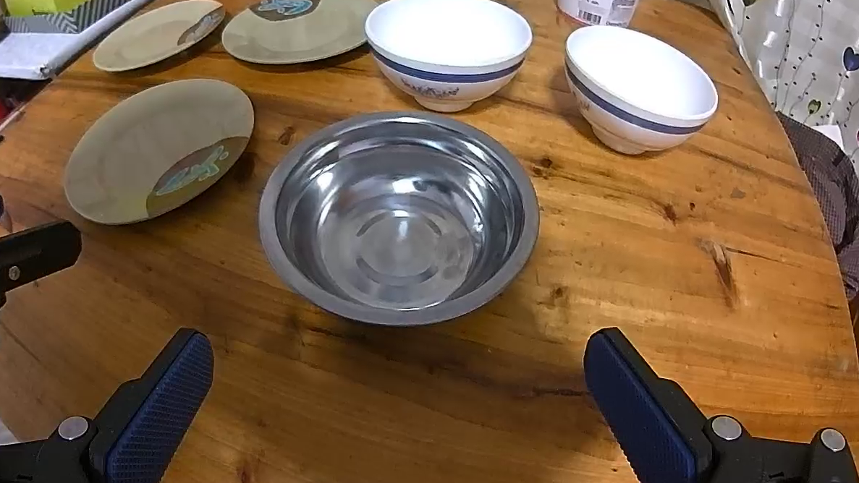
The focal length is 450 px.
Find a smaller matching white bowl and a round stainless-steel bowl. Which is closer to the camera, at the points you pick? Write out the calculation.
Smaller matching white bowl: pixel (639, 83), depth ≈ 29.2 cm
Round stainless-steel bowl: pixel (402, 217), depth ≈ 24.5 cm
Comparison: 24.5 < 29.2
Answer: round stainless-steel bowl
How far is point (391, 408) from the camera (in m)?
0.177
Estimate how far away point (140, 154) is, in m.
0.283
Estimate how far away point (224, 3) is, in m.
0.467
